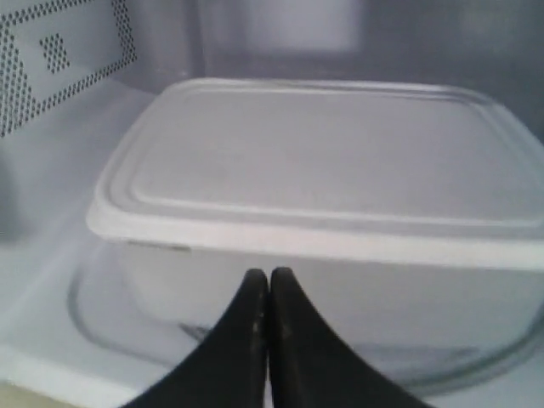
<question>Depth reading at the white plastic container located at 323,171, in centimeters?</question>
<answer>18.5 cm.</answer>
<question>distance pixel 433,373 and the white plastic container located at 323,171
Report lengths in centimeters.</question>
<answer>9.7 cm.</answer>
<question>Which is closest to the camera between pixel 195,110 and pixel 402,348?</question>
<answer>Pixel 402,348.</answer>
